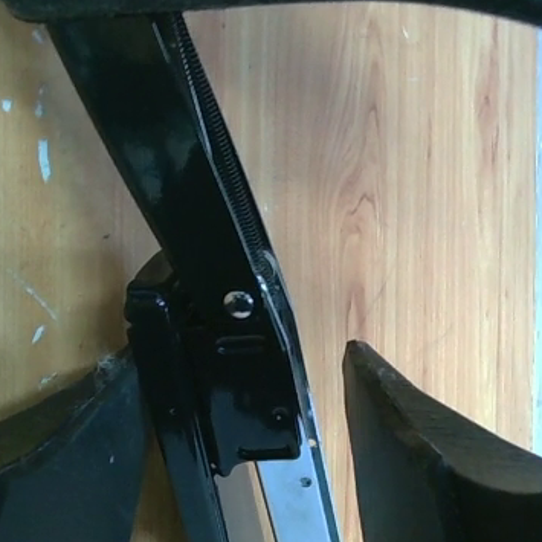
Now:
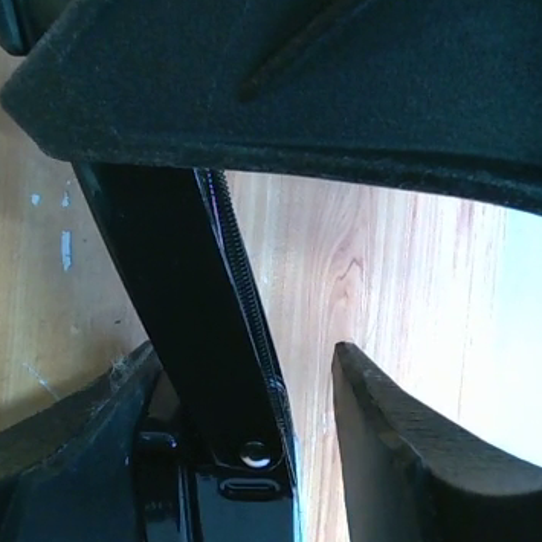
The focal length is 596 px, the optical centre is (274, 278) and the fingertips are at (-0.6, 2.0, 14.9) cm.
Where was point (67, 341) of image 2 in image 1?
[53, 251]
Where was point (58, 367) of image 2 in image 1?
[45, 276]
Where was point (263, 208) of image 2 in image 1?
[257, 134]
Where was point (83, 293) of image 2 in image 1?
[66, 205]
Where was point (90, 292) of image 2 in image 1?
[74, 204]
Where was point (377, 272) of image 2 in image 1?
[392, 211]
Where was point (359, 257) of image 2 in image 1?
[370, 193]
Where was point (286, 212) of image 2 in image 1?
[283, 140]
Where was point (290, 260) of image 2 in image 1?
[292, 189]
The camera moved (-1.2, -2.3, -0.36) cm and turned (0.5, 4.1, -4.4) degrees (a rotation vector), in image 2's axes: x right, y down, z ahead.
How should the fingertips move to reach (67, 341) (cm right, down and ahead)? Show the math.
Match in image 1: (53, 251)
Lens distortion: small
Without the rotation = (53, 251) rotated by (-0.5, -4.1, 4.4) degrees = (6, 236)
Disparity in y = 236 − 341 = -105 px
Pixels from centre = 236 − 278 = -42 px
Depth = (focal length × move down − pixels from centre × move ahead) ÷ disparity = (596 × (-2.3) − (-42) × (-0.36)) ÷ (-105) = (-1370.8 − 15.12) ÷ (-105) = -1385.92 ÷ (-105) = 13.2 cm
Right of the camera = (x − centre x) × depth ÷ focal length = (67 − 274) × 13.2 ÷ 596 = -4.6 cm
Down from the camera = (y − centre y) × depth ÷ focal length = (341 − 278) × 13.2 ÷ 596 = 1.4 cm
From the fingertips = (right, down, depth) − fingertips = (-4.6, 1.4, 13.2) − (-0.6, 2.0, 14.9) = (-4.0, -0.6, -1.7) cm
Would the fingertips close on that exact spot? maybe
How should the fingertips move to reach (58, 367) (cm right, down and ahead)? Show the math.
Match in image 1: (45, 276)
Lens distortion: small
Without the rotation = (45, 276) rotated by (-0.5, -4.1, 4.4) degrees = (-5, 261)
Disparity in y = 261 − 367 = -106 px
Pixels from centre = 261 − 278 = -17 px
Depth = (focal length × move down − pixels from centre × move ahead) ÷ disparity = (596 × (-2.3) − (-17) × (-0.36)) ÷ (-106) = (-1370.8 − 6.12) ÷ (-106) = -1376.92 ÷ (-106) = 13.0 cm
Right of the camera = (x − centre x) × depth ÷ focal length = (58 − 274) × 13.0 ÷ 596 = -4.7 cm
Down from the camera = (y − centre y) × depth ÷ focal length = (367 − 278) × 13.0 ÷ 596 = 1.9 cm
From the fingertips = (right, down, depth) − fingertips = (-4.7, 1.9, 13.0) − (-0.6, 2.0, 14.9) = (-4.1, -0.1, -1.9) cm
Would the fingertips close on that exact spot? maybe
